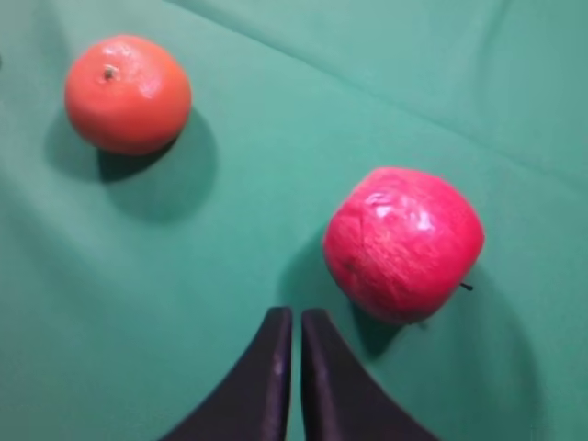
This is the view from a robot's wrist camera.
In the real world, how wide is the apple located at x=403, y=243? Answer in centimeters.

6.6 centimeters

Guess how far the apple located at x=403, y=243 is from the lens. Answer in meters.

0.206 meters

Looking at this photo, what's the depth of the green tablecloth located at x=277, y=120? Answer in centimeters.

31.6 centimeters

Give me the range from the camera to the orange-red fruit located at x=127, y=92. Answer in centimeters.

26.9 centimeters

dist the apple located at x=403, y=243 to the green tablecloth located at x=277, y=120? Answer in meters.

0.148 meters

